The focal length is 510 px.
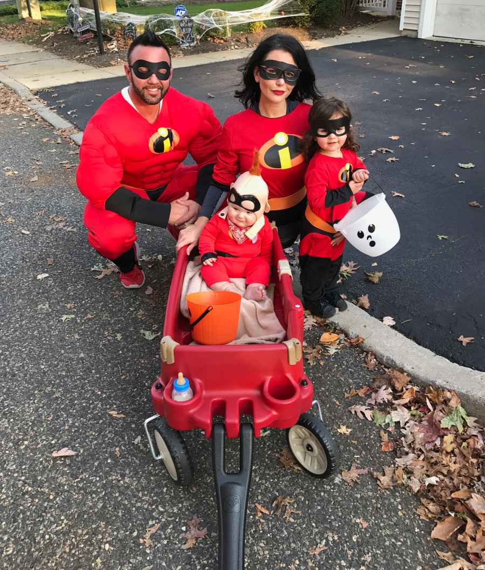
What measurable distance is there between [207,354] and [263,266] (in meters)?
0.95

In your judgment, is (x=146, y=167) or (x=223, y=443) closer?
(x=223, y=443)

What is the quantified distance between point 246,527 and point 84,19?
47.4 ft

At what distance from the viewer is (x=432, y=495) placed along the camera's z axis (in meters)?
2.42

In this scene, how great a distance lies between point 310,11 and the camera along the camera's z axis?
47.6 ft

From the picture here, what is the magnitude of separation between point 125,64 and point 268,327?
205 cm

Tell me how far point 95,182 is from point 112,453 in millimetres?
1698

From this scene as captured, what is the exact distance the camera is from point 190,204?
3500mm

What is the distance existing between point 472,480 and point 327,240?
61.3 inches

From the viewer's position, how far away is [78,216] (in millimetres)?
5199

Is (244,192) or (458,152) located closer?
(244,192)

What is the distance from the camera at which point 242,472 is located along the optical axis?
7.00 ft

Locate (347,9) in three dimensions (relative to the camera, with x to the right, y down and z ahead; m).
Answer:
(3.25, -8.49, 15.66)

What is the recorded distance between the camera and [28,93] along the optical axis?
970cm

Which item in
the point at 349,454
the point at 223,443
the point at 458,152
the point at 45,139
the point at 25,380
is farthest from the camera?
the point at 45,139

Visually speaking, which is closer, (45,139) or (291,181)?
(291,181)

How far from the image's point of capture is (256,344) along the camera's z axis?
2.36 meters

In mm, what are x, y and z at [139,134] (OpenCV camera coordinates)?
(-687, -1004, 3396)

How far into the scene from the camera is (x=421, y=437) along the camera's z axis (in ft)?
8.86

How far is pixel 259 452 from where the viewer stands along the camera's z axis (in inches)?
105

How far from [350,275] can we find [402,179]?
2157mm

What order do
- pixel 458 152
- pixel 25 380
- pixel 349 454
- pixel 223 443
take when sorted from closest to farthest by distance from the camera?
pixel 223 443
pixel 349 454
pixel 25 380
pixel 458 152

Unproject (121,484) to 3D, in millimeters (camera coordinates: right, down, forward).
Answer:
(-599, 988, 2512)
